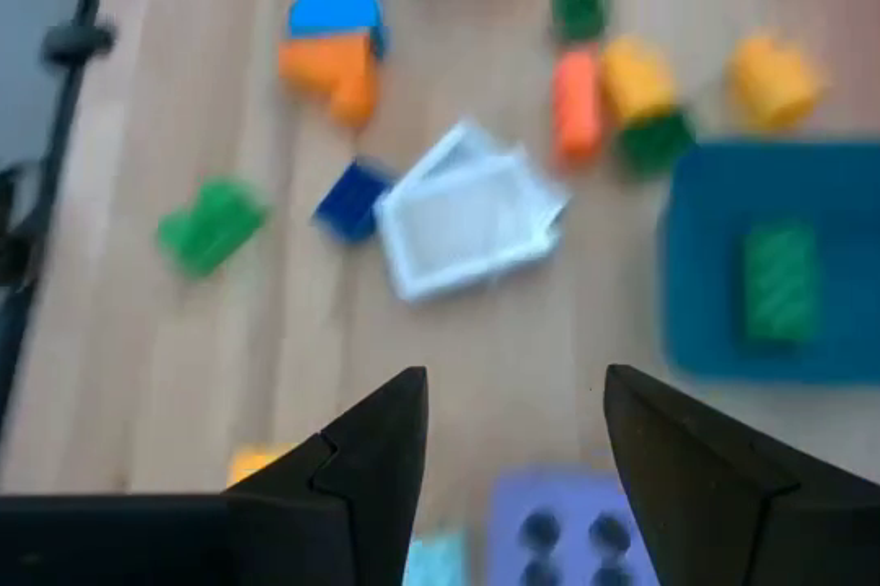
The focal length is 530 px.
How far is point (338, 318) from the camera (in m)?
0.337
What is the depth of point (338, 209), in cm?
33.3
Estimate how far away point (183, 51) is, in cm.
41.0
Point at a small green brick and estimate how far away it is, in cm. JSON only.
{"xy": [781, 262], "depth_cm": 29.4}
